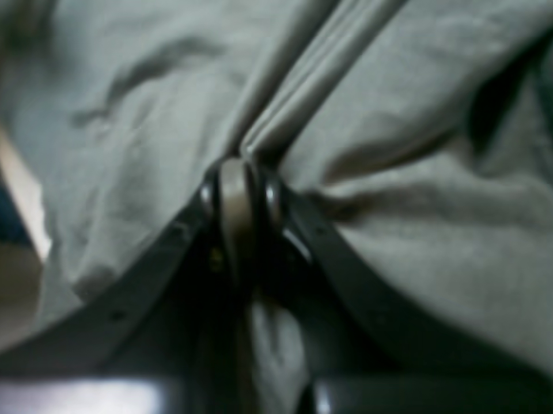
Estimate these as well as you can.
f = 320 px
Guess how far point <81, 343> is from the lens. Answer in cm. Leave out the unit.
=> 4.8
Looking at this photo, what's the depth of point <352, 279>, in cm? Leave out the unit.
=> 6.8
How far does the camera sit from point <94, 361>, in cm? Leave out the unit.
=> 4.5
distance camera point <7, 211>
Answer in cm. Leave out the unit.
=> 76.7
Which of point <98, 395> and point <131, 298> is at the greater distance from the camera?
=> point <131, 298>
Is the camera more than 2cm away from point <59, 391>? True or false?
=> true
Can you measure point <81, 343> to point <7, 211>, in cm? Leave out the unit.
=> 98.3
